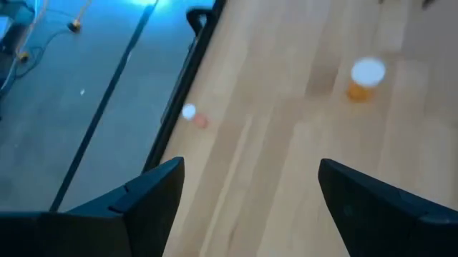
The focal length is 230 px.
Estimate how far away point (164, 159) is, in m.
0.48
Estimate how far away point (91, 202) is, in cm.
6.4
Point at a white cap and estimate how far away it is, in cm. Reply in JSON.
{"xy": [368, 71], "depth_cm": 34.8}
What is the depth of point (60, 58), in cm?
204.7
